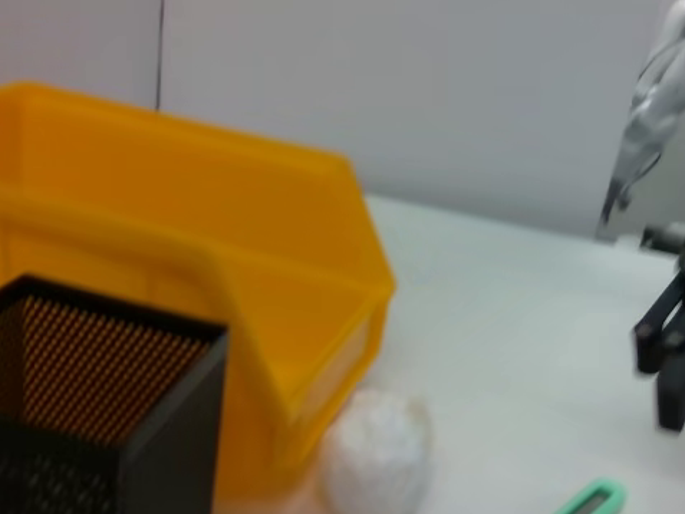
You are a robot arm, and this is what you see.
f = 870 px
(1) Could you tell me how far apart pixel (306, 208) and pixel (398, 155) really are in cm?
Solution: 35.3
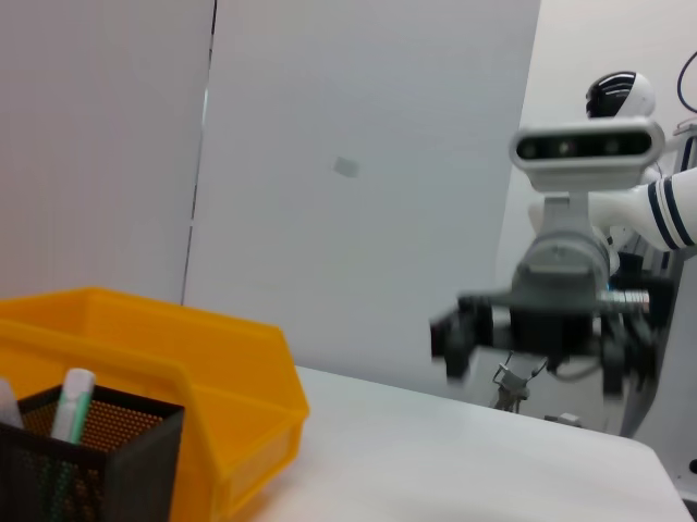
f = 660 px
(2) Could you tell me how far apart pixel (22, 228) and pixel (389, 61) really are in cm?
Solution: 46.9
